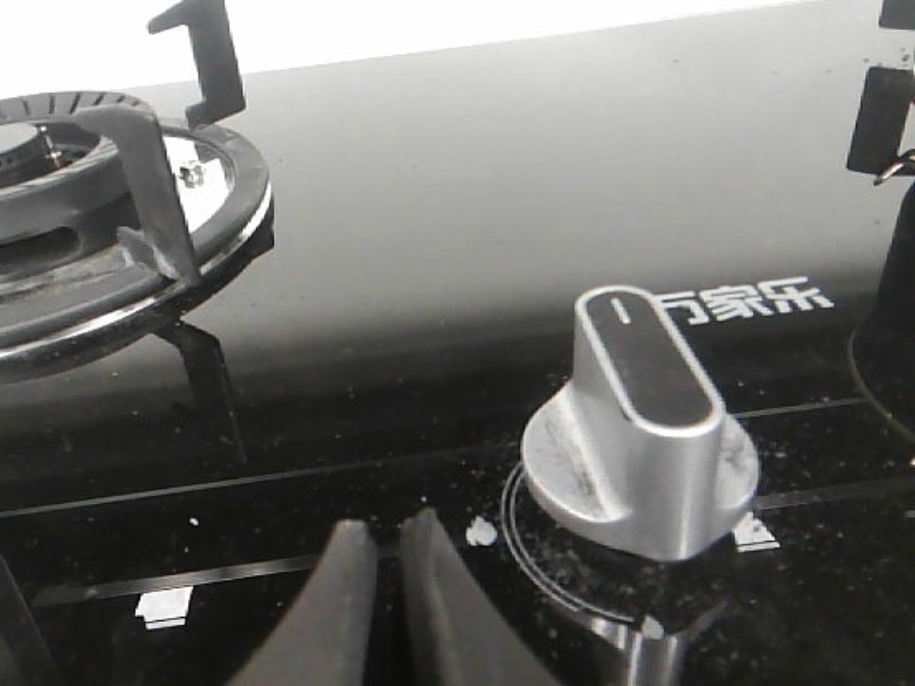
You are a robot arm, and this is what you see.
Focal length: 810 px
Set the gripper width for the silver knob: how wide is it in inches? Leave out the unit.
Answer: 1.5
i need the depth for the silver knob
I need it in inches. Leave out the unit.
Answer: 5.2
